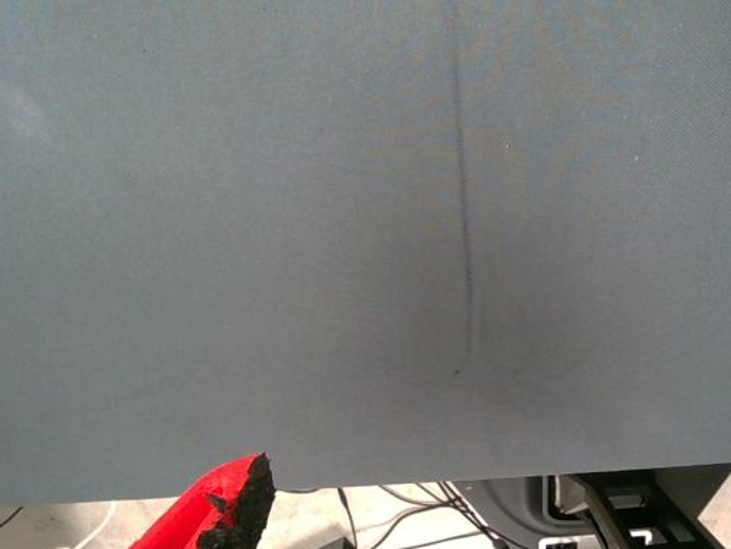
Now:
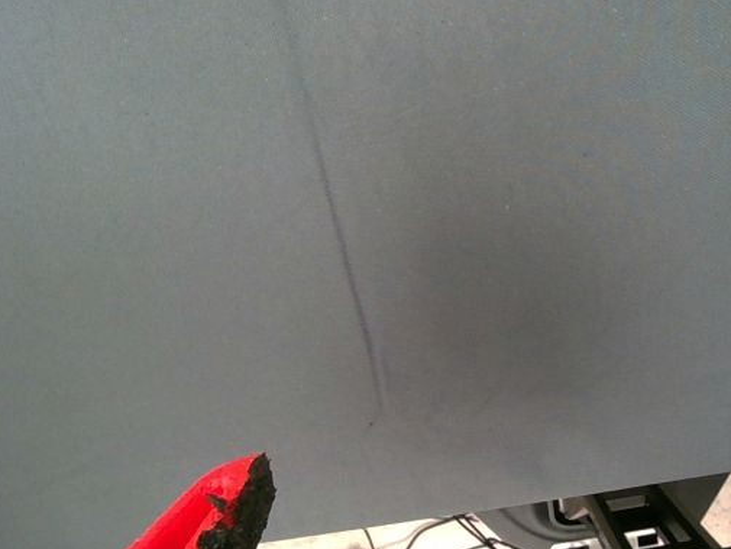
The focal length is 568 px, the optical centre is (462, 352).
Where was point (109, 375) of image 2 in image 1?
[190, 297]
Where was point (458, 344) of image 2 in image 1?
[556, 300]
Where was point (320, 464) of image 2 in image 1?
[393, 413]
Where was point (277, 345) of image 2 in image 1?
[372, 282]
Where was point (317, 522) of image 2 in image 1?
[379, 474]
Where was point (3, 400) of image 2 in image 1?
[74, 312]
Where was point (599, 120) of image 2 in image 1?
out of view
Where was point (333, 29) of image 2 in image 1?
out of view
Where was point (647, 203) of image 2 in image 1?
out of view
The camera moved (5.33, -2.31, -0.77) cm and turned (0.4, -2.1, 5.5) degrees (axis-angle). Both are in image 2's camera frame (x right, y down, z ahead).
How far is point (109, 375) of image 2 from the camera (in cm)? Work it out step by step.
In image 1: (190, 297)
Lens distortion: small
Without the rotation = (190, 297) rotated by (-0.4, 2.1, -5.5) degrees = (212, 327)
Parallax in x = 212 - 109 = 103 px
Pixels from centre = 212 - 462 = -250 px
Depth = (focal length * move right - pixels from centre * move ahead) / parallax = (568 * 5.33 - (-250) * (-0.77)) / 103 = (3027.44 - 192.5) / 103 = 2834.94 / 103 = 27.5 cm
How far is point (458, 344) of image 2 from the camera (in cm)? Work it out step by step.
In image 1: (556, 300)
Lens distortion: small
Without the rotation = (556, 300) rotated by (-0.4, 2.1, -5.5) degrees = (572, 294)
Parallax in x = 572 - 458 = 114 px
Pixels from centre = 572 - 462 = 110 px
Depth = (focal length * move right - pixels from centre * move ahead) / parallax = (568 * 5.33 - 110 * (-0.77)) / 114 = (3027.44 - (-84.7)) / 114 = 3112.14 / 114 = 27.3 cm
